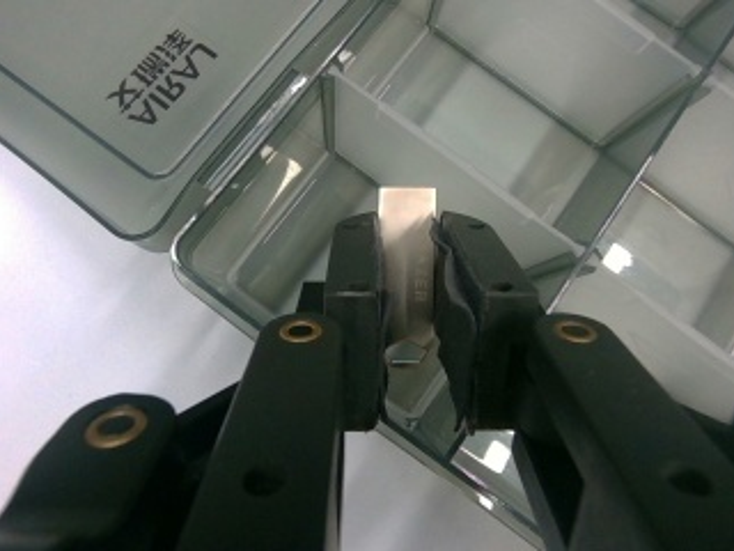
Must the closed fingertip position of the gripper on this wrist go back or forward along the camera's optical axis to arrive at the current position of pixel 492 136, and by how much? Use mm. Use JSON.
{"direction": "forward", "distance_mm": 30}

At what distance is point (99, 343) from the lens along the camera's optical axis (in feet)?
0.42

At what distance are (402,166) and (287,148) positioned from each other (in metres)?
0.04

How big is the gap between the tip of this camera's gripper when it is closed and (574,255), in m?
0.03

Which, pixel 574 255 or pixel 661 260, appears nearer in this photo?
pixel 574 255

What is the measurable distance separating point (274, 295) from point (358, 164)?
0.04 metres

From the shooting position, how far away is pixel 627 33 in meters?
0.11

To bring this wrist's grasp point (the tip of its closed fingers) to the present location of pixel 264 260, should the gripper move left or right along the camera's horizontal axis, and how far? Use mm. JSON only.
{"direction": "left", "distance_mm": 39}

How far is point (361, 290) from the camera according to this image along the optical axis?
7.3cm

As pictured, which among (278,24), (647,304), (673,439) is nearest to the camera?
(673,439)

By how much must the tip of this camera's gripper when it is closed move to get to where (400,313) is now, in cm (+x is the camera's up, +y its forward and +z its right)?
(-0.1, -1.8, -0.5)

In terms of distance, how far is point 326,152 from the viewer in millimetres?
136

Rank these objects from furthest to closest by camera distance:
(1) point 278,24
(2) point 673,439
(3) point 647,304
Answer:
1. (1) point 278,24
2. (3) point 647,304
3. (2) point 673,439

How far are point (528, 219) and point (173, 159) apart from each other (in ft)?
0.26

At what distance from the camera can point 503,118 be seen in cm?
14.3

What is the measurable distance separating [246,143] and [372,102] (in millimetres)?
26

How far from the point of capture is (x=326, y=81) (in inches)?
3.94

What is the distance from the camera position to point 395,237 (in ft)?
0.31

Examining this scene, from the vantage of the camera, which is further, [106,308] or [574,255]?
[106,308]

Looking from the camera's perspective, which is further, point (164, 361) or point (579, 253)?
point (164, 361)

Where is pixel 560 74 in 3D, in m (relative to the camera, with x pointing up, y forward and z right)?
(0.053, 0.129, 0.051)

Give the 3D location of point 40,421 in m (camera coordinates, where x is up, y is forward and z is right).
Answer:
(-0.037, 0.126, -0.083)

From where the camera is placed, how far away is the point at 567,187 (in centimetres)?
14.1

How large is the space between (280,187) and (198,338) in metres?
0.05

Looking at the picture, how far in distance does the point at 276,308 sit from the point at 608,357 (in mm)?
89

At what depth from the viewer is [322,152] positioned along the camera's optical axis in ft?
0.45

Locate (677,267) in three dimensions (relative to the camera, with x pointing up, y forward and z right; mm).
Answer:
(2, 140, 89)
